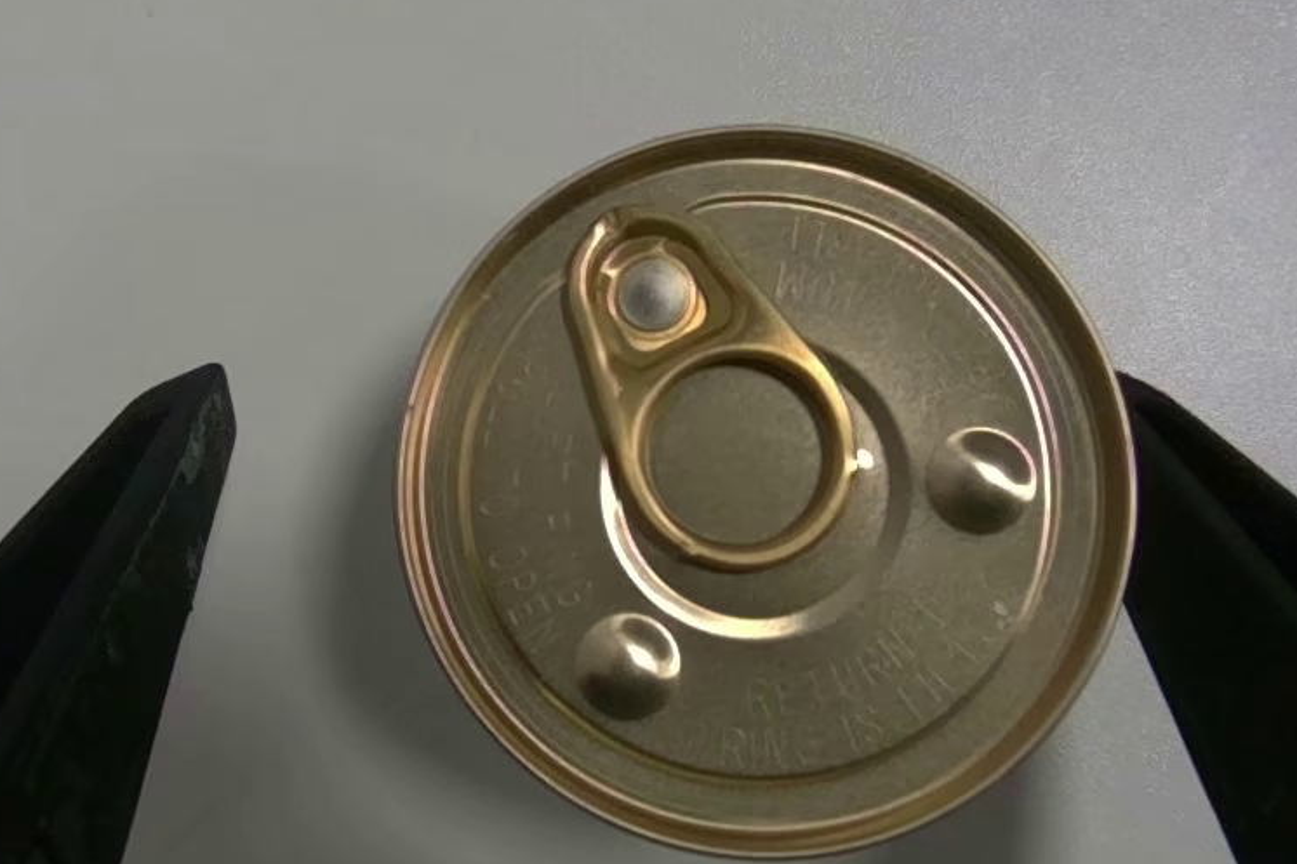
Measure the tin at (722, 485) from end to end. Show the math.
Actual size ≈ 6.6 cm
Endpoints: (401, 440), (1129, 544)
Size in the image = √((1129 - 401)² + (544 - 440)²) = 735 px
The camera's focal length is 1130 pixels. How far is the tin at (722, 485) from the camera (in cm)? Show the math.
Depth = focal length · actual size / size in the image = 1130 · 6.6 / 735 = 10.1 cm
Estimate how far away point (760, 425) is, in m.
0.105
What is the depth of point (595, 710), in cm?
10.2
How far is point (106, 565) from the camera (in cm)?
8.9
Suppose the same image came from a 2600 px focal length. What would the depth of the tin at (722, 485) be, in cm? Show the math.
Depth = focal length · actual size / size in the image = 2600 · 6.6 / 735 = 23.3 cm
